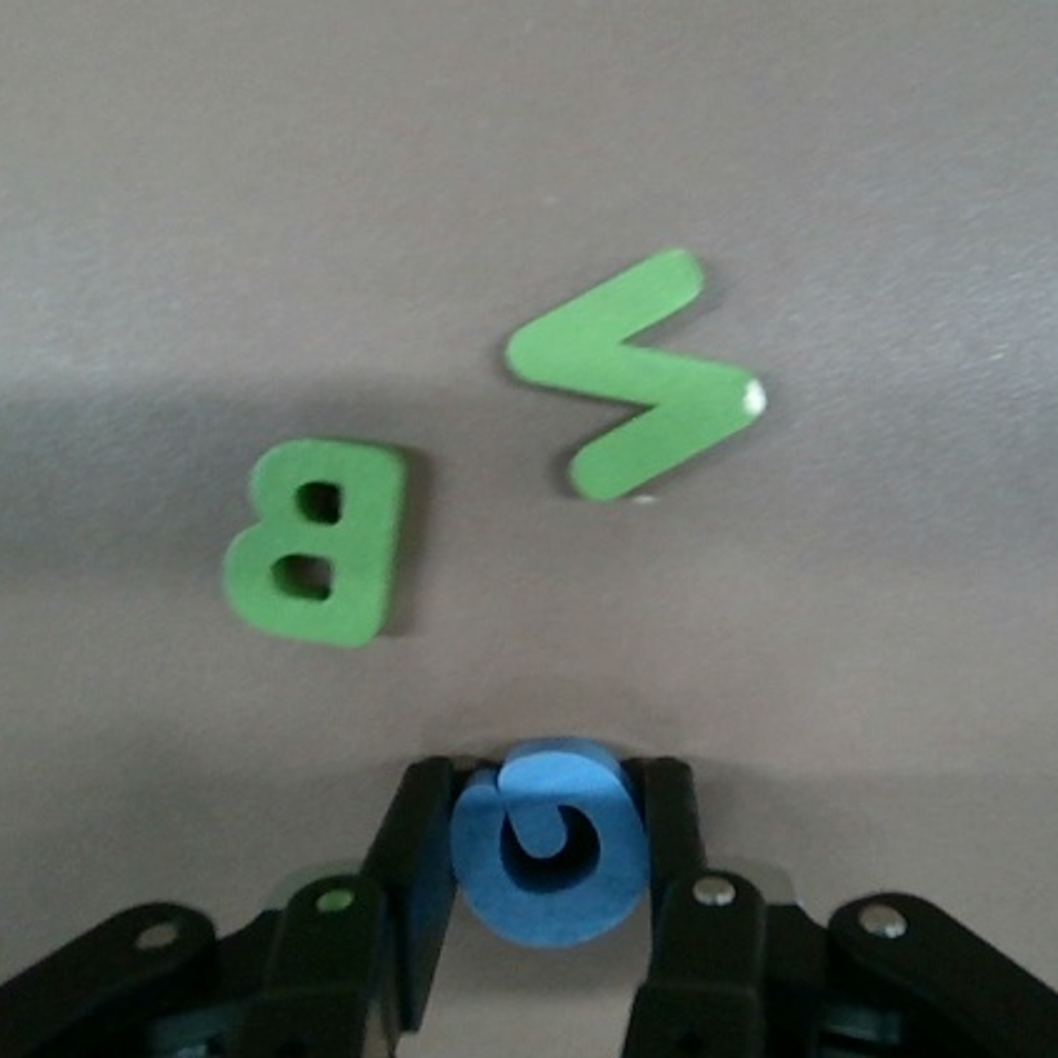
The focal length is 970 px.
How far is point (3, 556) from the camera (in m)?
0.157
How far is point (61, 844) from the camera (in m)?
0.159
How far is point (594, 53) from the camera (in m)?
0.152
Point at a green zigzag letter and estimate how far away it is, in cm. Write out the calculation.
Position in the image: (574, 346)
Endpoints: (591, 291), (684, 460)
Size in pixels = √((684 - 591)² + (460 - 291)²) = 193 px
Actual size ≈ 2.9 cm
Depth = focal length × actual size / size in pixels = 970 × 2.9 / 193 = 14.6 cm
